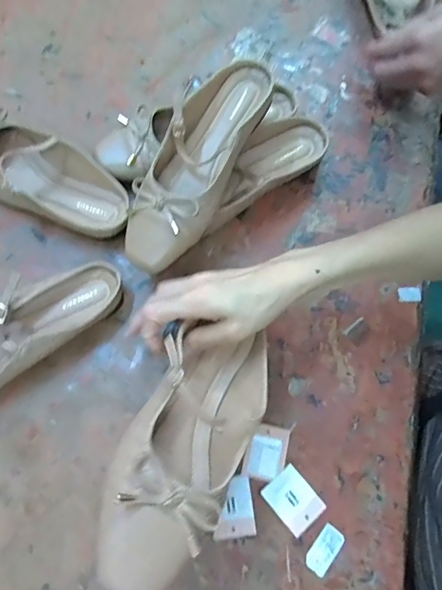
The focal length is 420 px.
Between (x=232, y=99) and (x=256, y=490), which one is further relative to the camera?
(x=232, y=99)

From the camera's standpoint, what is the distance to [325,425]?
415 millimetres

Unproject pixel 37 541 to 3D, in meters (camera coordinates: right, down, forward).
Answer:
(-0.168, 0.225, 0.383)

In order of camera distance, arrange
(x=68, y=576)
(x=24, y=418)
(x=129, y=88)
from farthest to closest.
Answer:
(x=129, y=88)
(x=24, y=418)
(x=68, y=576)

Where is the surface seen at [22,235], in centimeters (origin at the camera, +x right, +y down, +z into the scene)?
(-22.6, -6.7, 47.7)

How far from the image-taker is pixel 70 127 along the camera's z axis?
1.737ft

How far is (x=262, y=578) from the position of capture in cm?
37.6

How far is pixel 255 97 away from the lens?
444mm

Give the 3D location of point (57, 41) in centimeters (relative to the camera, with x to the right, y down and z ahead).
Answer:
(-22.5, -35.0, 57.8)

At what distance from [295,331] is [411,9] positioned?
47.1 cm

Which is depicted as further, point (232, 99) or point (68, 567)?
point (232, 99)

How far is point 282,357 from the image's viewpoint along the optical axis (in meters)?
0.44

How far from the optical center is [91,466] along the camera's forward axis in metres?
0.40

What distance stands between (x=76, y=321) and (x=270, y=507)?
0.847 feet

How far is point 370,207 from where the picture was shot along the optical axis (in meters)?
0.49

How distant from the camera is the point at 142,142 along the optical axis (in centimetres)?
47.0

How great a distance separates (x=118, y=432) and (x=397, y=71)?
500 millimetres

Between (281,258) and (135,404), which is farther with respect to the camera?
(135,404)

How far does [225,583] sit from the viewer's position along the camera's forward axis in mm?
375

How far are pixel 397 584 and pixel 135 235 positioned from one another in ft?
1.29

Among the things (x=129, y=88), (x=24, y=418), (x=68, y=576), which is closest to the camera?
(x=68, y=576)

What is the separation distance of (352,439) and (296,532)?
10.0 cm

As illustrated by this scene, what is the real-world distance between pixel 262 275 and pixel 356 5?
0.48m
